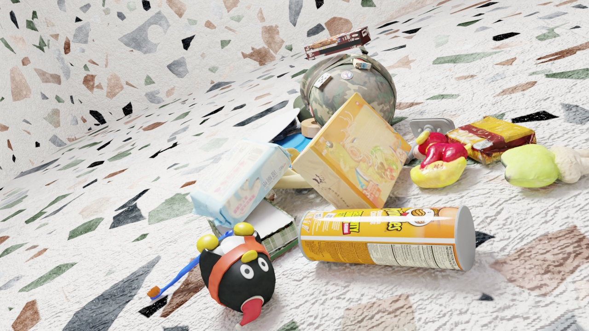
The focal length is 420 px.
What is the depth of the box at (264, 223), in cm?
74.0
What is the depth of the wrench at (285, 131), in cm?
120.9
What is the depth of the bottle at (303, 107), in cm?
127.8
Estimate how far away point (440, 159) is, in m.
0.67
